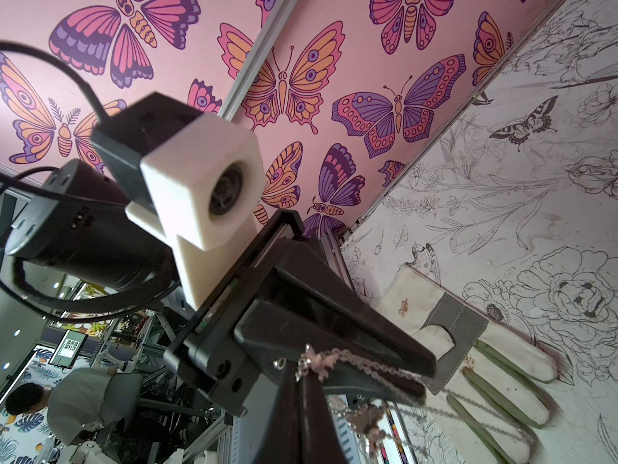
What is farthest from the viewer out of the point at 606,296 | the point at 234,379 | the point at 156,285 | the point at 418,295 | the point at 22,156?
the point at 22,156

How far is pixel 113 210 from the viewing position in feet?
0.450

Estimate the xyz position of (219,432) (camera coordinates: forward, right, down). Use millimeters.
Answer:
(734, -254, 527)

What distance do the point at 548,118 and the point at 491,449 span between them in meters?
0.423

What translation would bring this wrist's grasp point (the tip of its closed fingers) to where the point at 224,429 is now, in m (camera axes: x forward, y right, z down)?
(0.633, -0.236, 0.465)

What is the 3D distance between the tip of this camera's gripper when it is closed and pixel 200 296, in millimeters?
60

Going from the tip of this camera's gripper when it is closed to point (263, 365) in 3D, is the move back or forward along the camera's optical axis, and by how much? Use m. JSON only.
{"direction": "forward", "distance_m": 0.030}

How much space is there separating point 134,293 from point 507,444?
1.230 ft

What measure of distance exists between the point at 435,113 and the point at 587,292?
0.457m

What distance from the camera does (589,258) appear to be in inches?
11.93

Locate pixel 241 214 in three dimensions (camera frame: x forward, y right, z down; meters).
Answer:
(0.094, -0.025, -0.006)

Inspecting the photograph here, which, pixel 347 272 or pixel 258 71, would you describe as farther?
pixel 347 272

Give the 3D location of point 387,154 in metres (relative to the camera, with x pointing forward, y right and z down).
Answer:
(0.657, 0.194, -0.181)

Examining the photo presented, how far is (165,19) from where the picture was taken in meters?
0.449

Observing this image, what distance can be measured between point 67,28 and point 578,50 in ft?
2.747

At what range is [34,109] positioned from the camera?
19.25 inches

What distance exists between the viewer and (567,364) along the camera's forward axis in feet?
0.929

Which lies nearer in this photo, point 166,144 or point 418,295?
point 166,144

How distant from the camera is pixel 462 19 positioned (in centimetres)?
52.6

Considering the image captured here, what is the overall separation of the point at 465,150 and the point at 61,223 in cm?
57.3

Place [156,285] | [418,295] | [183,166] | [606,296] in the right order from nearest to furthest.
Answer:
[183,166], [156,285], [606,296], [418,295]

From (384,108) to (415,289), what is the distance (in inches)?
14.93

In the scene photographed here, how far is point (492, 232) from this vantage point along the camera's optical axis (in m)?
0.397

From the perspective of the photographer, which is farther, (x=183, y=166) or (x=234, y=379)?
(x=234, y=379)

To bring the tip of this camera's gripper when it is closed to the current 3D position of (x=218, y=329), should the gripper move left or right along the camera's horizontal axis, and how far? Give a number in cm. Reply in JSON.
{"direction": "left", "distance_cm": 3.7}

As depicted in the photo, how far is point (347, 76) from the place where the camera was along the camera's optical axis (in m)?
0.547

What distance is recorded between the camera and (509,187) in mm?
406
